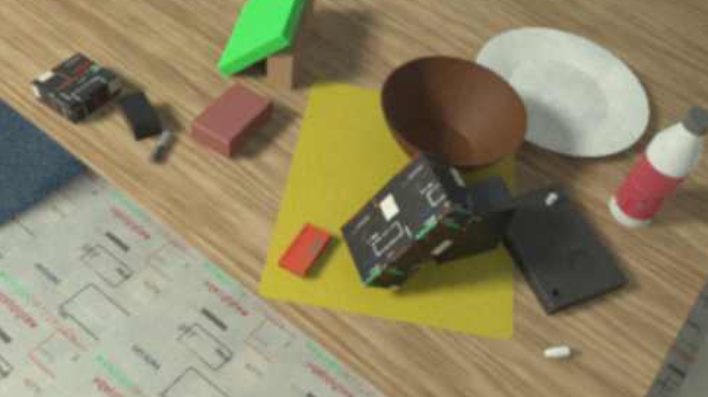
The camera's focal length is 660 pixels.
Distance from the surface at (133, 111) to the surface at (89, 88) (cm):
6 cm
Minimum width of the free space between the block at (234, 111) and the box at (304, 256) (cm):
13 cm
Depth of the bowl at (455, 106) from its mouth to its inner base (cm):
7 cm
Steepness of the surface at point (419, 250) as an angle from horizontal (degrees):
90 degrees
